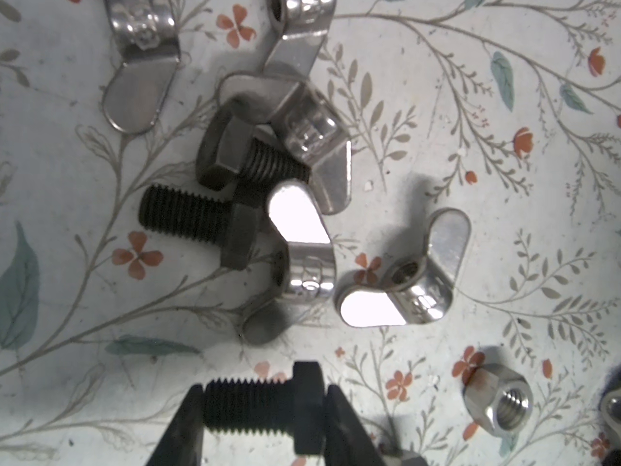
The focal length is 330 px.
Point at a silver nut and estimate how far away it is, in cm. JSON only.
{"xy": [498, 396], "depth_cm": 13.4}
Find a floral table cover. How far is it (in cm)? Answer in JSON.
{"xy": [11, 331], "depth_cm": 9.7}
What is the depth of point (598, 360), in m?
0.167
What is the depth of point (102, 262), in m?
0.102
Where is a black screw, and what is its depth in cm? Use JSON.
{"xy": [245, 406], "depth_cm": 8.8}
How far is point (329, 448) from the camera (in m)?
0.084
